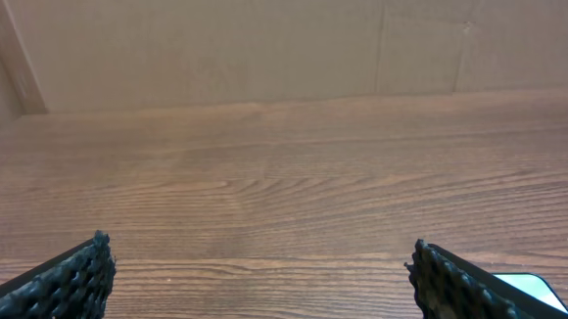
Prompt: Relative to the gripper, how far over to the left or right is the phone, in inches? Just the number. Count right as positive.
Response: 6.4

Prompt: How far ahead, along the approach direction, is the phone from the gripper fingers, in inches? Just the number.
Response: 2.3

